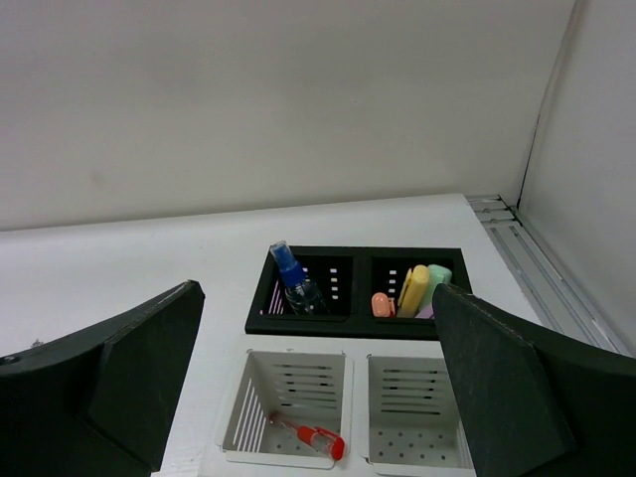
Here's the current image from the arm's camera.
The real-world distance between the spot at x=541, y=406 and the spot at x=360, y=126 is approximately 55.5 centimeters.
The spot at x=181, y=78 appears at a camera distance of 53.4 centimeters.
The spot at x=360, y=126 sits 59.3 centimeters from the camera.
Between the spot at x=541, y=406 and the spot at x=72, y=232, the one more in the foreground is the spot at x=541, y=406.
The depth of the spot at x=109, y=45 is 50.3 centimeters.
